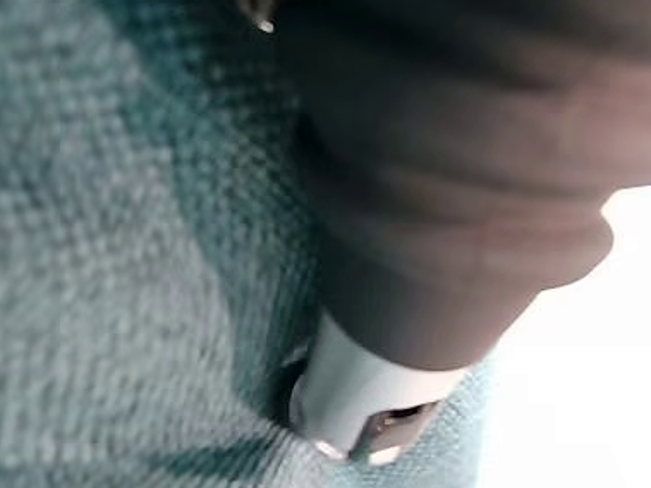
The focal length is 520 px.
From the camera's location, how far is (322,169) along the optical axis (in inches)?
2.92

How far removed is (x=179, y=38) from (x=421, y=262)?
0.143 ft

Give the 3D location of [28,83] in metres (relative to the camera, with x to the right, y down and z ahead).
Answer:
(-0.035, -0.019, 0.062)

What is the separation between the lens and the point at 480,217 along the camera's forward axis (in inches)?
2.64

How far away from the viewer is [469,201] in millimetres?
66

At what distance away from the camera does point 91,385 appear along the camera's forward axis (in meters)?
0.066

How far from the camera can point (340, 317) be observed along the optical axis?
0.084m

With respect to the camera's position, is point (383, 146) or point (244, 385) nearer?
point (383, 146)

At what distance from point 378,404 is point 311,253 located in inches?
1.17

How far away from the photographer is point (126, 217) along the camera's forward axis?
2.75 inches

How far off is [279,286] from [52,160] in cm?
3.8

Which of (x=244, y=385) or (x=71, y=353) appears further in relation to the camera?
(x=244, y=385)

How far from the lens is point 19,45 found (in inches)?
2.44

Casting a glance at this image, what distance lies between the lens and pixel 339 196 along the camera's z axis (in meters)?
0.072

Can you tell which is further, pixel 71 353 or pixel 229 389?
pixel 229 389

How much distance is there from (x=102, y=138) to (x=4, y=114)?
11 mm

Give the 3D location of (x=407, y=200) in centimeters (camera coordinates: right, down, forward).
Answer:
(1.0, -0.5, 6.8)

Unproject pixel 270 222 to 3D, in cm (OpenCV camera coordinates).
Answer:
(-0.9, -0.3, 8.3)

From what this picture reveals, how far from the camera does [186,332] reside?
78 mm
